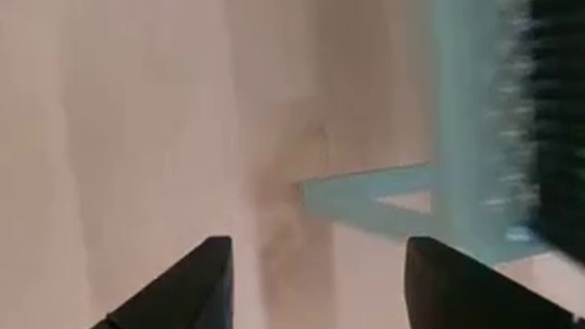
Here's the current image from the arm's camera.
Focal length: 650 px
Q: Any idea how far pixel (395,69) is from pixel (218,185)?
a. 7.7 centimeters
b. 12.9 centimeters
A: b.
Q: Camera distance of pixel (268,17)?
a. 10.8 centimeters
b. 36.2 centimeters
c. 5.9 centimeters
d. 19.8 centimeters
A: b.
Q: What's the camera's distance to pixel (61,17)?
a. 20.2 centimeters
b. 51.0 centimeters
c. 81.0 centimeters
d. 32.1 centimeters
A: d.
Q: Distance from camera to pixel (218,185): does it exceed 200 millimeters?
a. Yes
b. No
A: a.
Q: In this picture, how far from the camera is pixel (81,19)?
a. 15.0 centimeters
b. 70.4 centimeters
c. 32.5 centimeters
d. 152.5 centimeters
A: c.
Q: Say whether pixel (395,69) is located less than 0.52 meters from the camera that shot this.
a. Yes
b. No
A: a.
